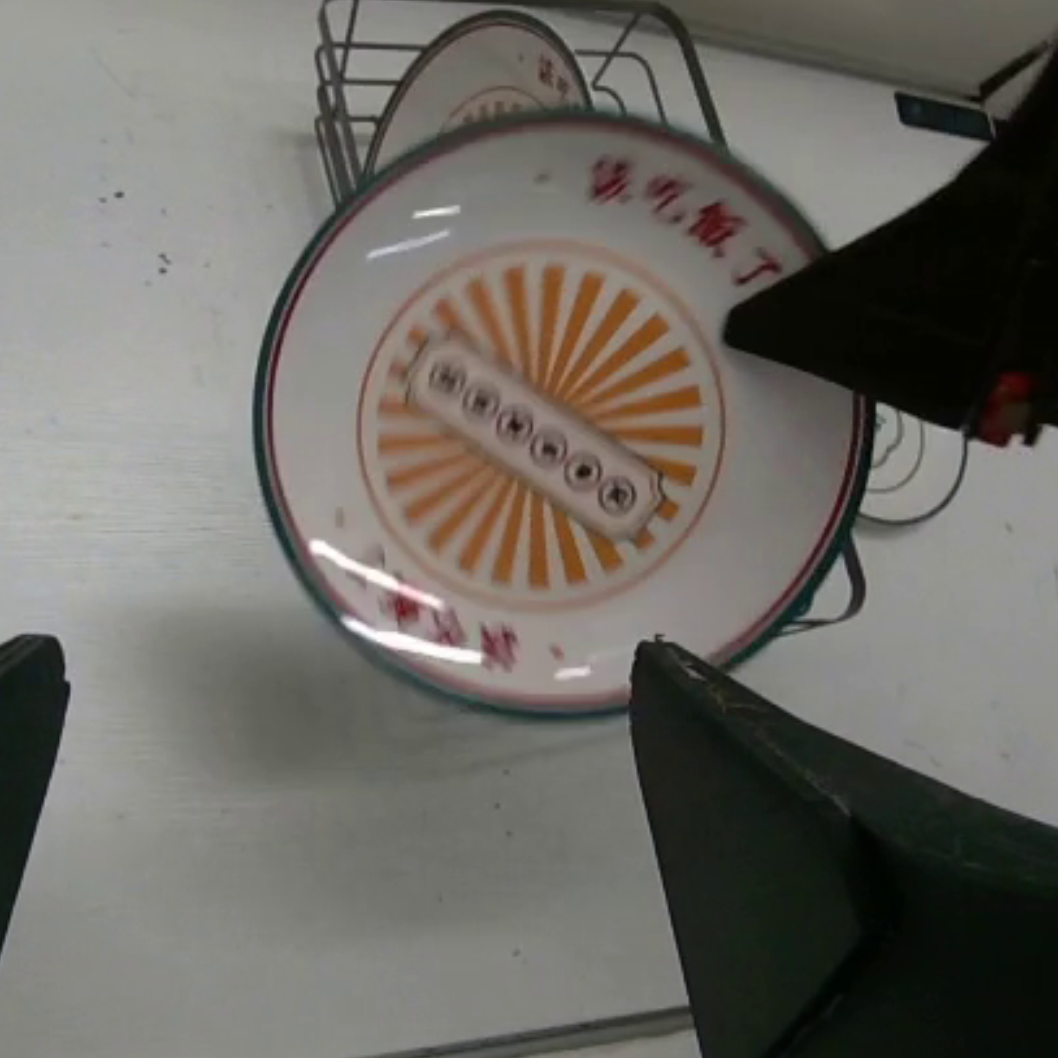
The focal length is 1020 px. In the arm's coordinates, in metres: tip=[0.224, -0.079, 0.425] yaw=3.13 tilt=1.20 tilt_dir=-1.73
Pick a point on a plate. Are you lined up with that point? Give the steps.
Plate: at (529, 471)
Spot straight below the gripper: (84, 790)
Offset right in the picture ≈ 0.106 m
Offset up in the picture ≈ 0.090 m
Picture right, in the arm's axes = (cos(yaw), sin(yaw)) = (cos(3.13), sin(3.13)) = (-1.000, 0.012)
Picture up, in the arm's axes = (-sin(yaw), cos(yaw)) = (-0.012, -1.000)
Move = offset right × picture right + offset up × picture up = 0.106 × (-1.000, 0.012) + 0.090 × (-0.012, -1.000) = (-0.107, -0.089) m
Target = tip + move = (0.224, -0.079) + (-0.107, -0.089) = (0.117, -0.168) m
Distance to move = √((-0.107)² + (-0.089)²) = 0.139 m
Lined up (within 0.02 m)? 0.139 ≥ 0.02, so no
